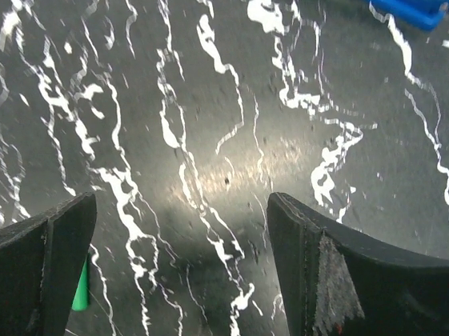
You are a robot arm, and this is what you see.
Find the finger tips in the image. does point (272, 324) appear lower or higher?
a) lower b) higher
a)
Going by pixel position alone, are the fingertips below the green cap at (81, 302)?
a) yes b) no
b)
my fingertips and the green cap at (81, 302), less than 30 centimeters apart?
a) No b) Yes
b)
